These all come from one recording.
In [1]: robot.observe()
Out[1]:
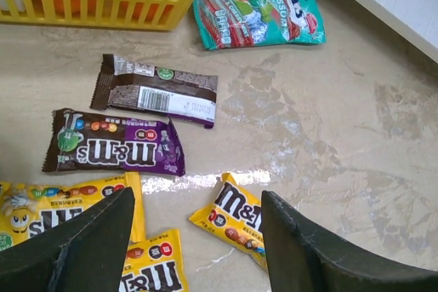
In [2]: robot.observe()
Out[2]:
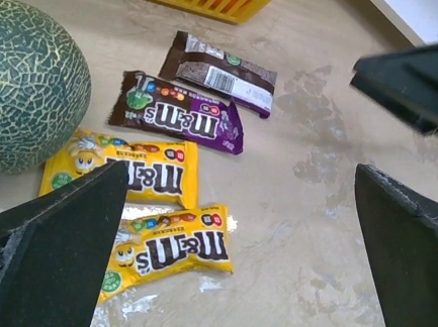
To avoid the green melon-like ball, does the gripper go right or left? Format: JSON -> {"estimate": "right"}
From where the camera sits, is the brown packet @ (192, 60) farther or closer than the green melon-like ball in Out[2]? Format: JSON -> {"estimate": "farther"}
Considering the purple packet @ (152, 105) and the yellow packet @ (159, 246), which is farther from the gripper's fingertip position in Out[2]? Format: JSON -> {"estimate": "purple packet"}
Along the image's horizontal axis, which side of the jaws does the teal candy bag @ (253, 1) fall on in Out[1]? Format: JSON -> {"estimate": "right"}
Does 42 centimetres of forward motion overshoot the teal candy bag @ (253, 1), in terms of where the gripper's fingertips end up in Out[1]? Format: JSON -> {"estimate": true}
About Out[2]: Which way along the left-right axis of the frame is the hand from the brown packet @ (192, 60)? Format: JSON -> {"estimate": "right"}
